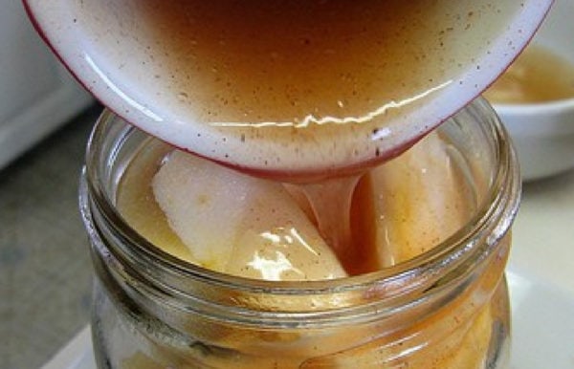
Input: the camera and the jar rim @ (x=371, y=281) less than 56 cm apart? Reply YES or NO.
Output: YES
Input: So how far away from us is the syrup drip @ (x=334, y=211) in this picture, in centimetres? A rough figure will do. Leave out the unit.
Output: 28
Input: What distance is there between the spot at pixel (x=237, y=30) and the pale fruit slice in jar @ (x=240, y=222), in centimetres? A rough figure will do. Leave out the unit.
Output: 4
